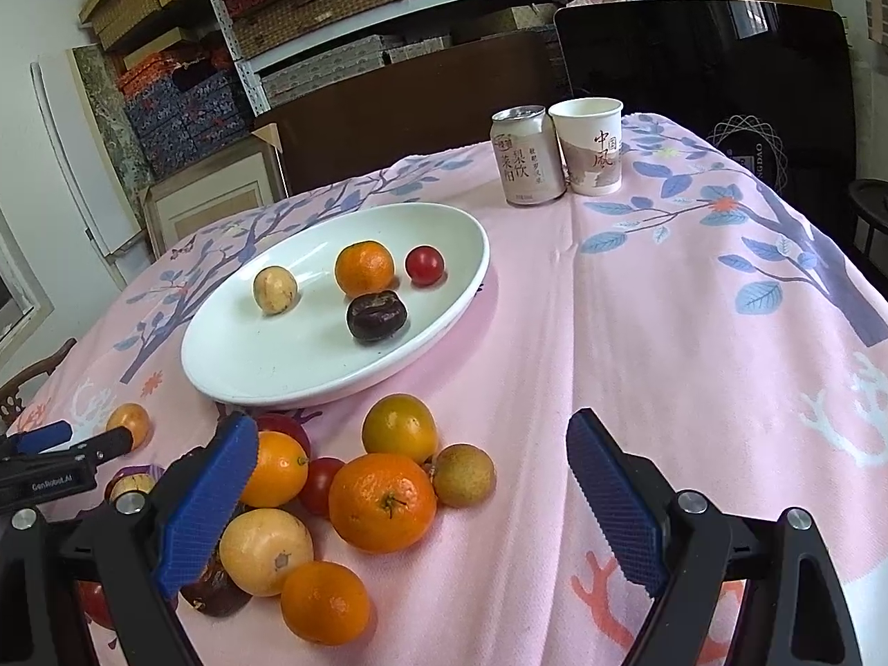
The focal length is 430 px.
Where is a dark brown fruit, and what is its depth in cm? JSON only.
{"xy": [375, 316], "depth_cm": 27.8}
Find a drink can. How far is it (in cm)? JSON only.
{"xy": [524, 141], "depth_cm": 36.5}
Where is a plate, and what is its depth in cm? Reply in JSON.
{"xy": [244, 357], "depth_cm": 31.9}
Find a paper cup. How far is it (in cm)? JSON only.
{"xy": [590, 126], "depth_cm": 33.0}
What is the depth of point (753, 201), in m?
0.258
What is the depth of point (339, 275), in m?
0.324
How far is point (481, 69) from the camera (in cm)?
101.1
